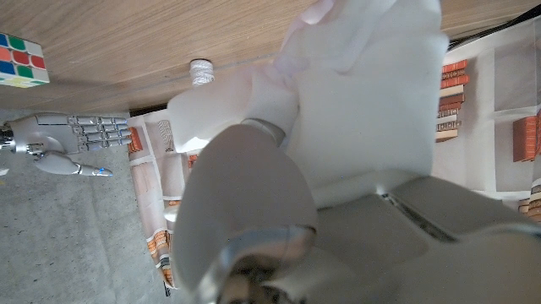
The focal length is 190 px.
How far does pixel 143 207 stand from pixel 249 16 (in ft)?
3.14

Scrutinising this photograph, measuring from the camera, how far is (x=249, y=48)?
40.7 cm

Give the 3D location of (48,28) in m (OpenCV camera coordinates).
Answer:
(-0.323, -0.178, 0.272)

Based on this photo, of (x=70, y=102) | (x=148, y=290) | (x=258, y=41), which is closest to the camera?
(x=258, y=41)

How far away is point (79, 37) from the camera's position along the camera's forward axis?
0.993ft

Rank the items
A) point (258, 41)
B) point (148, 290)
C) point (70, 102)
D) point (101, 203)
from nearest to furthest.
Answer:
point (258, 41) → point (70, 102) → point (101, 203) → point (148, 290)

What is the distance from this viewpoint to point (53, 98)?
602mm

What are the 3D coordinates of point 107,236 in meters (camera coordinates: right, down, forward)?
(-0.809, 0.340, 0.926)

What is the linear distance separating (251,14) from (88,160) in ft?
3.36

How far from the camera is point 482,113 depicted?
1.658 ft

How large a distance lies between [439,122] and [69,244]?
4.723 ft

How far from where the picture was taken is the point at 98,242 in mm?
888

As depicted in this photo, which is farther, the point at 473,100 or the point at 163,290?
the point at 163,290

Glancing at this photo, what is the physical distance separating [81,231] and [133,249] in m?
0.27

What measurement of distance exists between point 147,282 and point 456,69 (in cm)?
162.6

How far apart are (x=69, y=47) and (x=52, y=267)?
0.88 m

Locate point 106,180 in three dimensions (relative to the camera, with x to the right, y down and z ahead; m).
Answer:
(-0.824, 0.087, 0.933)

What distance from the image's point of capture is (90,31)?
0.29 meters

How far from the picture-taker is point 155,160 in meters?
0.94

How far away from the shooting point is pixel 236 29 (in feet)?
1.09

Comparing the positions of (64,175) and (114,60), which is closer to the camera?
(114,60)

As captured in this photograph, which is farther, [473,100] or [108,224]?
[108,224]

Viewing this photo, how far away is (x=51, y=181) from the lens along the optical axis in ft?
2.48
